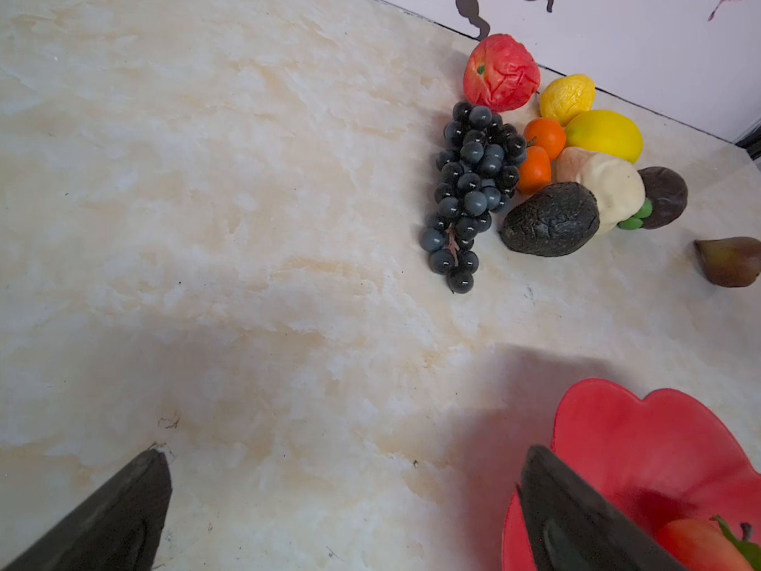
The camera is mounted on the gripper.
- If I wanted my jaws lined up with the red flower-shaped dish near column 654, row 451, how far would I slide sideways?
- Right by 21 centimetres
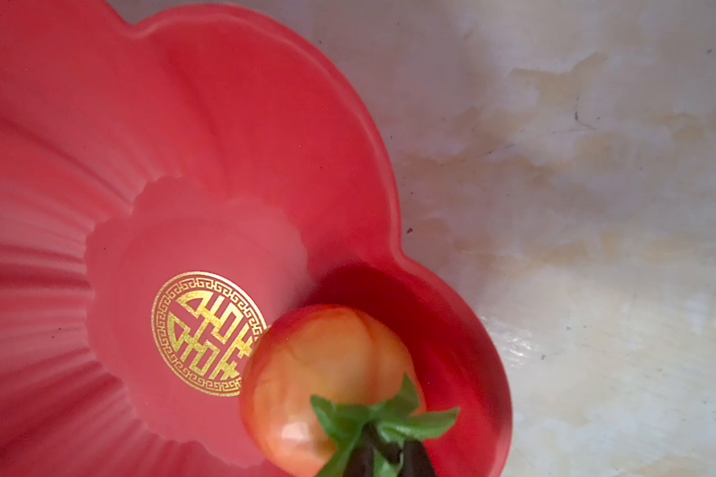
- If I wanted my jaws lined up with the gold emblem, how far would I slide sideways?
- Left by 8 centimetres
